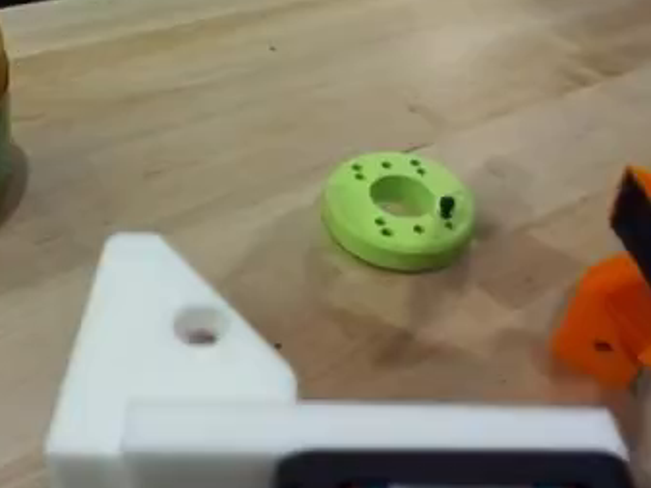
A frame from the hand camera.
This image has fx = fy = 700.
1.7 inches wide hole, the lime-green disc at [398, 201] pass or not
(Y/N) N
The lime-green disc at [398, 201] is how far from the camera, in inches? 17.1
